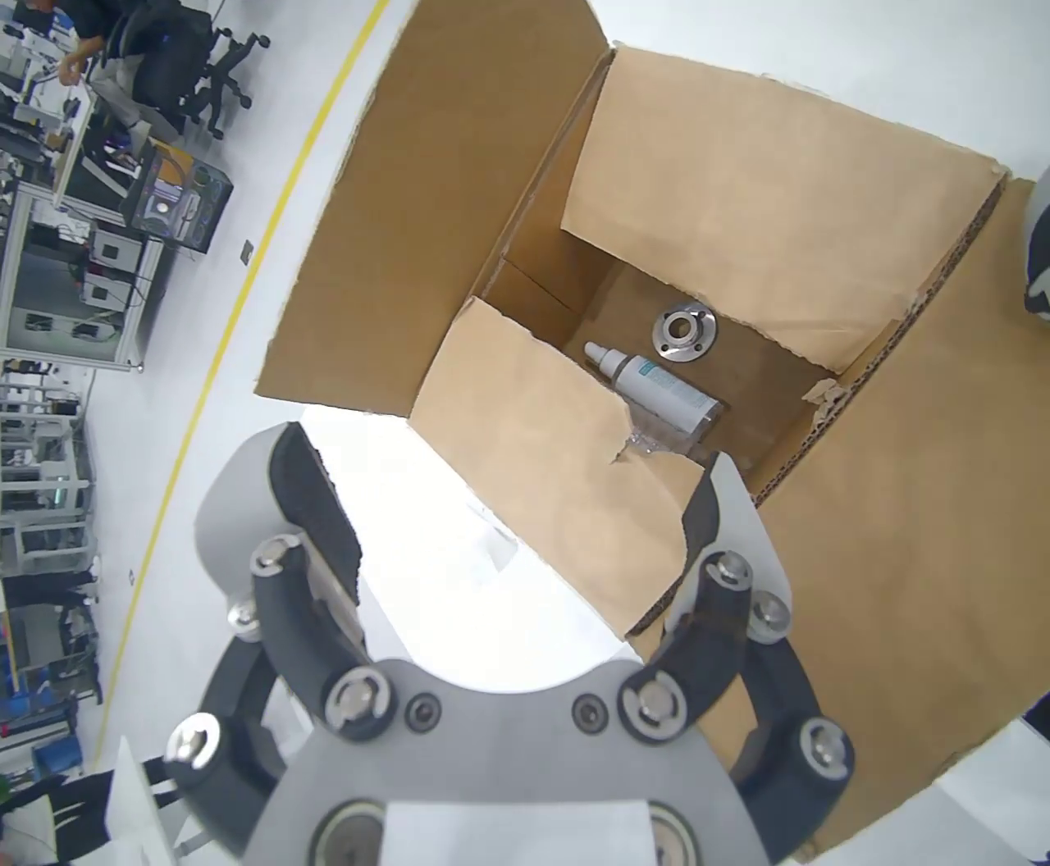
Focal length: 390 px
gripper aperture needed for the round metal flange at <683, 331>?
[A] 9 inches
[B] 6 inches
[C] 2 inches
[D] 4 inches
C
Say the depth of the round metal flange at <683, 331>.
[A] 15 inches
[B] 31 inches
A
